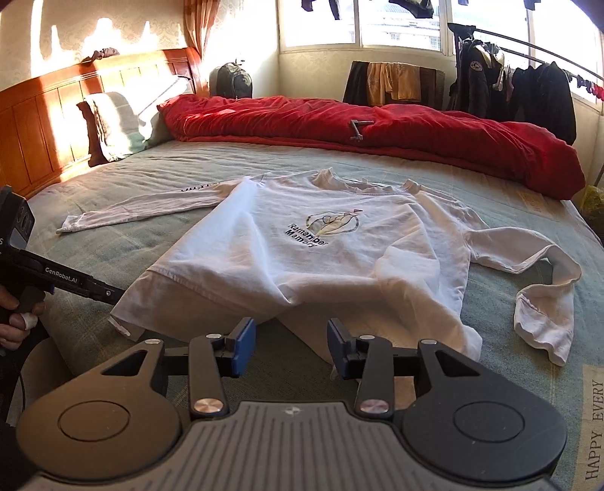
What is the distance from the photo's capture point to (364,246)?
0.358 m

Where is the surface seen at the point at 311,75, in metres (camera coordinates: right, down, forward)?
(0.178, -1.763, 2.280)

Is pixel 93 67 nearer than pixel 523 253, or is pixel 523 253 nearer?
pixel 523 253

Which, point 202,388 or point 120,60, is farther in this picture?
point 120,60

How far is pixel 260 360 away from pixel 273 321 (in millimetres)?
46

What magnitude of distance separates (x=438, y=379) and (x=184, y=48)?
202.5 cm

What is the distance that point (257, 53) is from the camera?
203.7 cm

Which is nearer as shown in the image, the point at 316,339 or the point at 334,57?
the point at 316,339

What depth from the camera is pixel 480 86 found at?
100.7 cm

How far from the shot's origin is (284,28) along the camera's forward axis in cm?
210.2

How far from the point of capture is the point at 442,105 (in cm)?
157.3

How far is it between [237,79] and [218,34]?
416 mm

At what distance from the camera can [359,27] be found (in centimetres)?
180.2

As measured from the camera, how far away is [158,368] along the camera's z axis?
0.073 m

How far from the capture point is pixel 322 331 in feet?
0.788

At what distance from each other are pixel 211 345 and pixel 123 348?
0.723ft

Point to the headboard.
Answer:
[42, 113]

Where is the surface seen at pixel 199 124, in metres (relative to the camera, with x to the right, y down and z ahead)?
(-0.413, -0.601, 1.097)
